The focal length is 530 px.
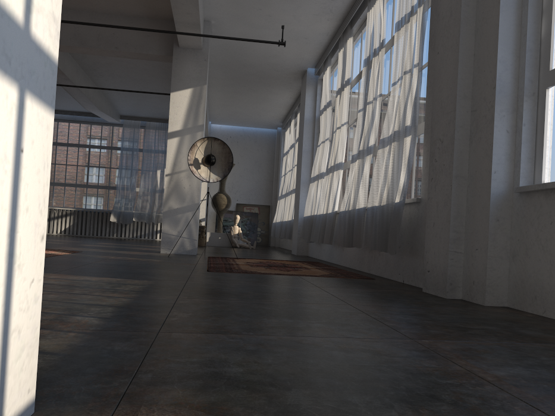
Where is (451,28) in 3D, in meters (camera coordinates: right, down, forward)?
(1.44, -1.49, 4.39)

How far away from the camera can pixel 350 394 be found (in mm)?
1444

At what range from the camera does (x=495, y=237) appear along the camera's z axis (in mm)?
3787

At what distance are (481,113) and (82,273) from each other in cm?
353

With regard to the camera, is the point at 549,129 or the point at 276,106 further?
the point at 276,106

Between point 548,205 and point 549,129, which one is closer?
point 548,205

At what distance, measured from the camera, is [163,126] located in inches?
687

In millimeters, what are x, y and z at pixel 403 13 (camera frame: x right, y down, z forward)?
(1419, -2197, 5998)

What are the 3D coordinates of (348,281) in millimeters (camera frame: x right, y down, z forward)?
(698, 730, 5156)

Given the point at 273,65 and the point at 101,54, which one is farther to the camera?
the point at 273,65

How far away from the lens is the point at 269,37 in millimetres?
9595

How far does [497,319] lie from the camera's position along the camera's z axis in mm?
3092

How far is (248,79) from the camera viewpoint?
1230 centimetres

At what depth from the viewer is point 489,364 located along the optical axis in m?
1.91

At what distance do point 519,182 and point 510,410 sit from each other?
2708mm

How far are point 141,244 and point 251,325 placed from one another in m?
10.4

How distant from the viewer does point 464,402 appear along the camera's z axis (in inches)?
56.3

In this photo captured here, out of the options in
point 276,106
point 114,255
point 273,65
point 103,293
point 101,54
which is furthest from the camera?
point 276,106

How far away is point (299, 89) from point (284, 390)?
39.1 ft

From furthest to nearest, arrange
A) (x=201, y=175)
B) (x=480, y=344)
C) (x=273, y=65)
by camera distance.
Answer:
(x=273, y=65) → (x=201, y=175) → (x=480, y=344)

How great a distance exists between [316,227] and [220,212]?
5933 mm

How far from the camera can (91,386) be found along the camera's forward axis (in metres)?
1.40

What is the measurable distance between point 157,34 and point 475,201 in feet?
22.5
